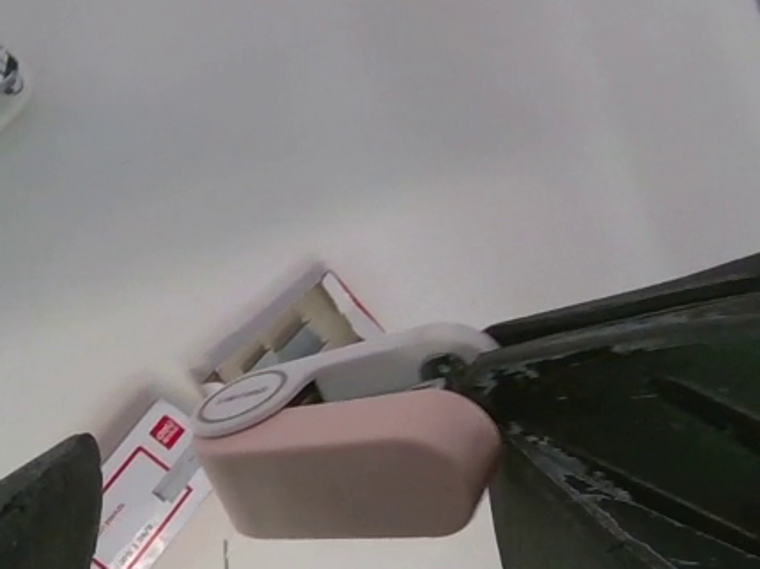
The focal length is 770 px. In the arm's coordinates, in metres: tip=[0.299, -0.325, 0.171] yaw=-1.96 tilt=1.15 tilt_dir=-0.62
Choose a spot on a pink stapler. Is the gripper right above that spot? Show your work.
Pink stapler: pixel (346, 458)
Going straight down, the gripper lands at: (294, 455)
Gap right in the picture ~ 0.002 m
Gap up in the picture ~ -0.002 m
Picture right, in the arm's axes = (cos(yaw), sin(yaw)) = (cos(-1.96), sin(-1.96)) = (-0.379, -0.925)
Picture up, in the arm's axes = (-sin(yaw), cos(yaw)) = (0.925, -0.379)
Move = gap right * picture right + gap up * picture up = 0.002 * (-0.379, -0.925) + (-0.002) * (0.925, -0.379) = (-0.003, -0.001) m
New position = tip + move = (0.299, -0.325) + (-0.003, -0.001) = (0.296, -0.326) m
Distance to move = sqrt((-0.003)**2 + (-0.001)**2) = 0.003 m
Lined up (within 0.02 m)? 0.003 < 0.02, so yes
